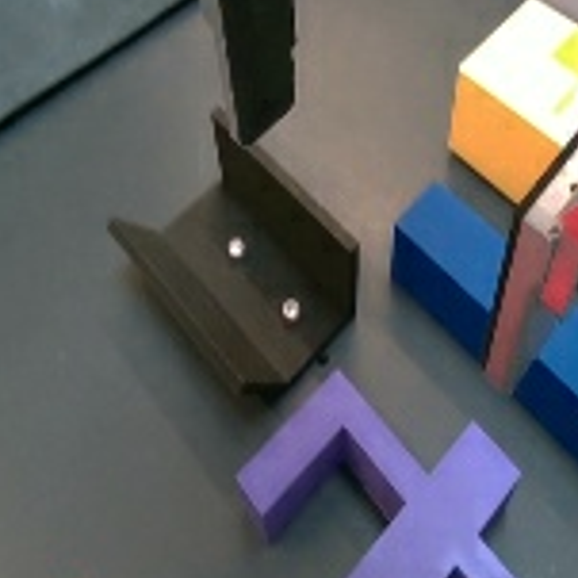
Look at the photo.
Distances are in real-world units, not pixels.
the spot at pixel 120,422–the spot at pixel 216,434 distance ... 54 millimetres
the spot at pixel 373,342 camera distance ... 348 millimetres
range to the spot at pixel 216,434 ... 327 millimetres
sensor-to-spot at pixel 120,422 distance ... 335 millimetres
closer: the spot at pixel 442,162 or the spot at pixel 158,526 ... the spot at pixel 158,526
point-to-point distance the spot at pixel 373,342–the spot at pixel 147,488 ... 139 millimetres
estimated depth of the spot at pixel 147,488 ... 316 millimetres
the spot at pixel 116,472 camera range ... 321 millimetres
